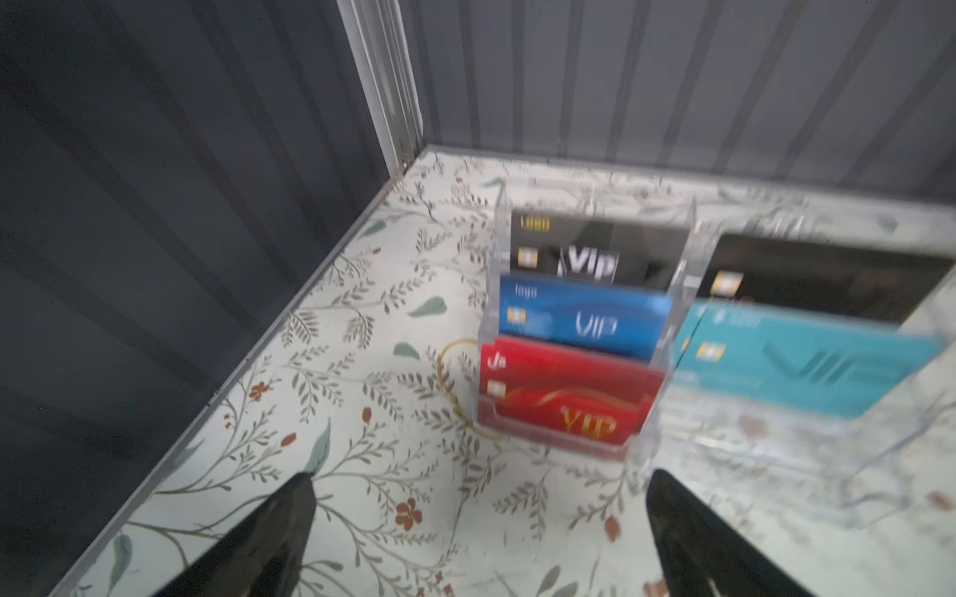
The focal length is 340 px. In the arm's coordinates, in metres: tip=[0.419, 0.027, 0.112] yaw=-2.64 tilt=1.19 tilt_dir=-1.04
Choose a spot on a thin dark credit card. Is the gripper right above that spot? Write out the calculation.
Thin dark credit card: at (874, 284)
Going straight down, the gripper lands at: (494, 548)
Error right in the image ≈ 0.179 m
Error up in the image ≈ 0.076 m
Image right, in the arm's axes = (cos(yaw), sin(yaw)) = (cos(-2.64), sin(-2.64)) = (-0.877, -0.481)
Image up, in the arm's axes = (-sin(yaw), cos(yaw)) = (0.481, -0.877)
Move = error right × image right + error up × image up = 0.179 × (-0.877, -0.481) + 0.076 × (0.481, -0.877) = (-0.120, -0.153) m
Target = tip + move = (0.419, 0.027) + (-0.120, -0.153) = (0.299, -0.126) m
Distance to move = √((-0.120)² + (-0.153)²) = 0.194 m
Lined up (within 0.02 m)? 0.194 ≥ 0.02, so no
